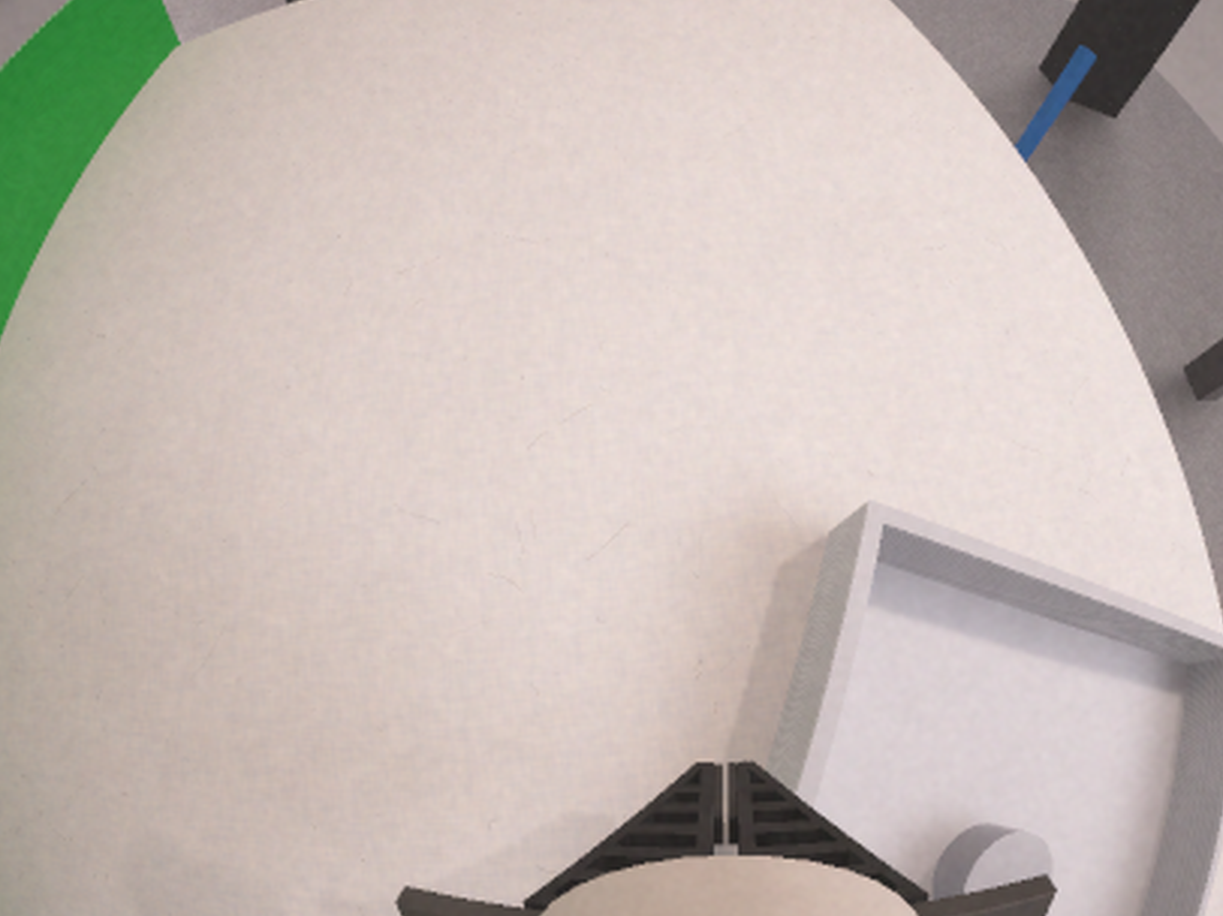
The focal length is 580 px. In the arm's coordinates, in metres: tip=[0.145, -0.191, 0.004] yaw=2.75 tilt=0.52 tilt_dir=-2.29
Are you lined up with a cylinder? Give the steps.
Cylinder: at (989, 860)
Going straight down, the gripper lands at: (695, 754)
Gap right in the picture ≈ 0.106 m
Gap up in the picture ≈ -0.050 m
Picture right, in the arm's axes = (cos(yaw), sin(yaw)) = (cos(2.75), sin(2.75)) = (-0.924, 0.382)
Picture up, in the arm's axes = (-sin(yaw), cos(yaw)) = (-0.382, -0.924)
Move = gap right · picture right + gap up · picture up = 0.106 · (-0.924, 0.382) + (-0.050) · (-0.382, -0.924) = (-0.079, 0.087) m
Goal = tip + move = (0.145, -0.191) + (-0.079, 0.087) = (0.066, -0.104) m
Length of the move = √((-0.079)² + 0.087²) = 0.118 m
Lined up (within 0.02 m)? 0.118 ≥ 0.02, so no
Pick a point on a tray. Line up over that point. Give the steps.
Tray: at (1028, 745)
Going straight down, the gripper lands at: (695, 754)
Gap right in the picture ≈ 0.145 m
Gap up in the picture ≈ -0.011 m
Picture right, in the arm's axes = (cos(yaw), sin(yaw)) = (cos(2.75), sin(2.75)) = (-0.924, 0.382)
Picture up, in the arm's axes = (-sin(yaw), cos(yaw)) = (-0.382, -0.924)
Move = gap right · picture right + gap up · picture up = 0.145 · (-0.924, 0.382) + (-0.011) · (-0.382, -0.924) = (-0.130, 0.066) m
Goal = tip + move = (0.145, -0.191) + (-0.130, 0.066) = (0.015, -0.125) m
Length of the move = √((-0.130)² + 0.066²) = 0.146 m
Lined up before moving (within 0.02 m)? 0.146 ≥ 0.02, so no
